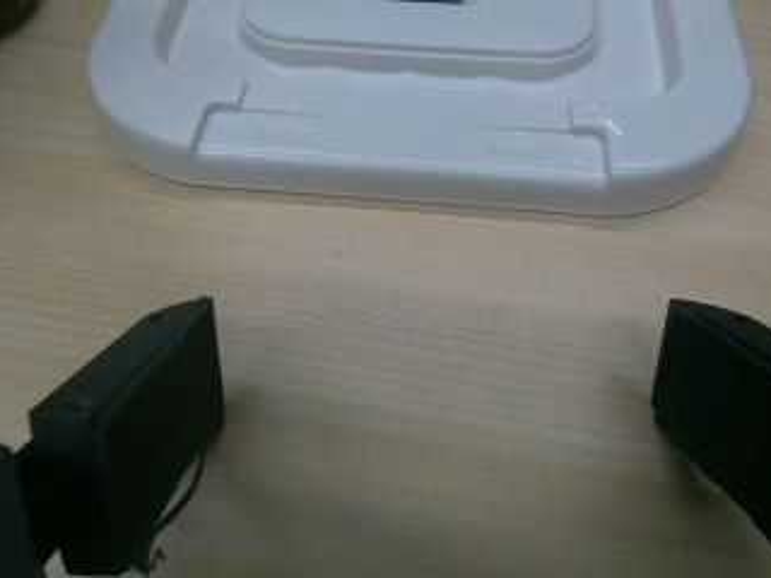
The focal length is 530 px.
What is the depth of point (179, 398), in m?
0.073
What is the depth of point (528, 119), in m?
0.129
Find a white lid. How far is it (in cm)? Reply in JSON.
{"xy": [545, 104], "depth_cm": 13.1}
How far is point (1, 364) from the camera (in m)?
0.110
